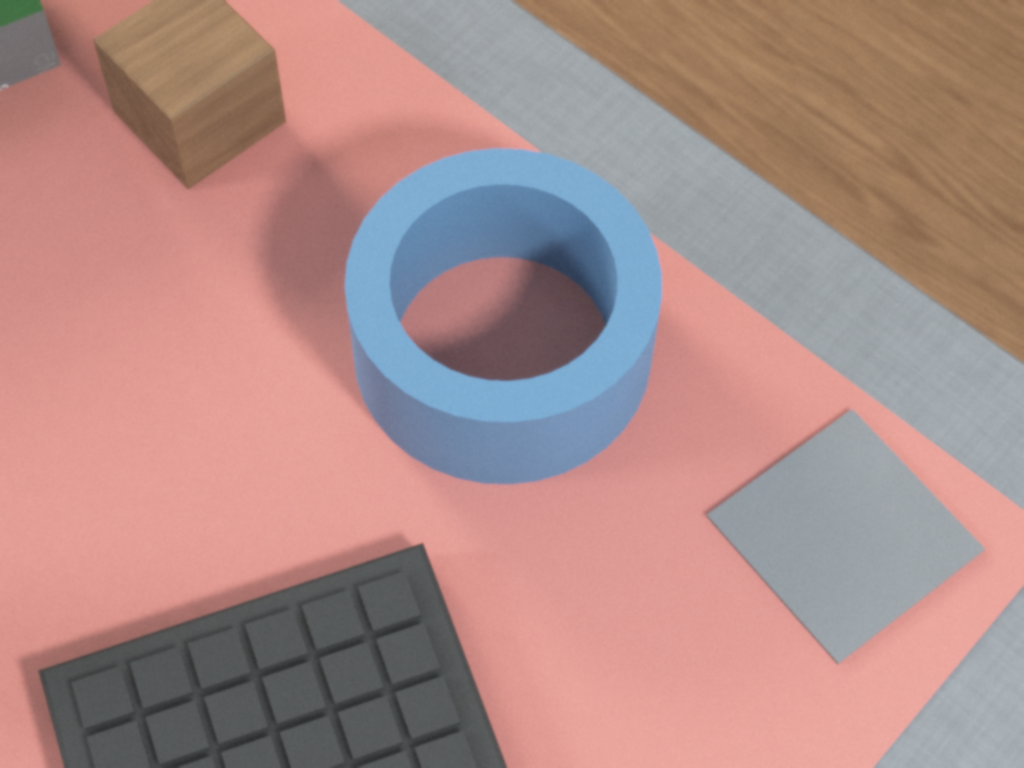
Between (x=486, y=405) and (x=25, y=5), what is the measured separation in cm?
23.7

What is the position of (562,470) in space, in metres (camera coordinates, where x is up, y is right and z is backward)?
(-0.030, 0.017, -0.675)

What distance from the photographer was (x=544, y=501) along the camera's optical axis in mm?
673

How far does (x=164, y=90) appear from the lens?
0.69 m

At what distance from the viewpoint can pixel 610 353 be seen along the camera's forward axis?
2.117 feet

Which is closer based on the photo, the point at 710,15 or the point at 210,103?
the point at 210,103

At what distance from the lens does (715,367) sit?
0.70 m

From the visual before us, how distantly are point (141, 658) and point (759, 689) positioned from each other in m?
0.20

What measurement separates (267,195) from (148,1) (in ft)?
0.34

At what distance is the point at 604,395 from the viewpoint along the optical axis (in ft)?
2.11

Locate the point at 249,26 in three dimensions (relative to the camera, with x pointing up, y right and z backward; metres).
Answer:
(0.128, -0.094, -0.707)

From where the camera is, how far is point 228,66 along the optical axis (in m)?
0.70

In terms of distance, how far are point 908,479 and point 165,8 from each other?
31.2 cm

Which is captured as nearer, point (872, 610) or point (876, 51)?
point (872, 610)

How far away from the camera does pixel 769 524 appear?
66.7 cm

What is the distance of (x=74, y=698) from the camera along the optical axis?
24.58 inches

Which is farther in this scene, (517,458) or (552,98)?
(552,98)
